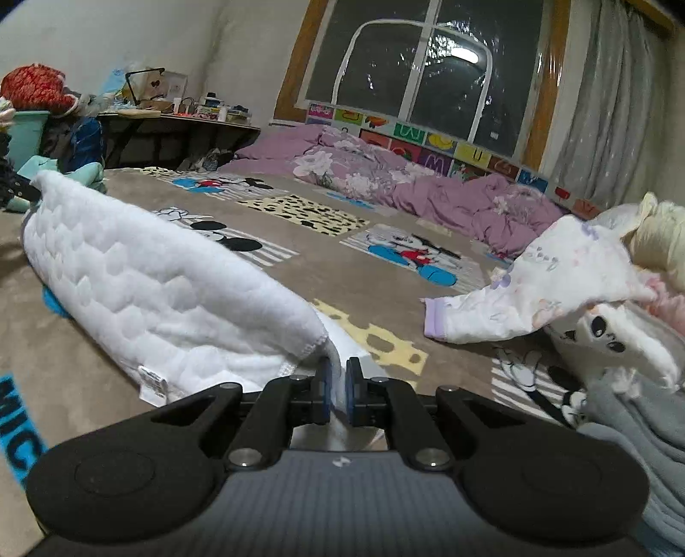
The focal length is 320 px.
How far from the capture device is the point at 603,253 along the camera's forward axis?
0.315 m

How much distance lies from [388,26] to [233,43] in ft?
3.538

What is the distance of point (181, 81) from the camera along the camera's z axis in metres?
1.610

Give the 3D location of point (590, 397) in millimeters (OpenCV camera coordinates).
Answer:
(221, 94, 203)

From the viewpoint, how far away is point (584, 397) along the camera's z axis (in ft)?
0.986

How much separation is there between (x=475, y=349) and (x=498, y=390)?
7.5cm

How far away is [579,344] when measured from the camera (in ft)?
1.013

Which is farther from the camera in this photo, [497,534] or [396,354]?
[396,354]

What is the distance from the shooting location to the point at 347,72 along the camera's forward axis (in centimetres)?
147.1

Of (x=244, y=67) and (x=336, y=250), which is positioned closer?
(x=336, y=250)

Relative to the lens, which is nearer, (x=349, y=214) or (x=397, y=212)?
(x=349, y=214)

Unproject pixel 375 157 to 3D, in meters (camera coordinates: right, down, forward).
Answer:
(0.173, -0.620, 1.406)

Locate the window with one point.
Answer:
[428, 69]

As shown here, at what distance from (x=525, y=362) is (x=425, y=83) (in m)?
1.557

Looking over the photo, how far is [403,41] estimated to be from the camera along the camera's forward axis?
1315 millimetres

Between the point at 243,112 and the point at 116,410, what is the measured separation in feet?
6.415

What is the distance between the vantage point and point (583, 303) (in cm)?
28.1

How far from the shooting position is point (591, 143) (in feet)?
3.539
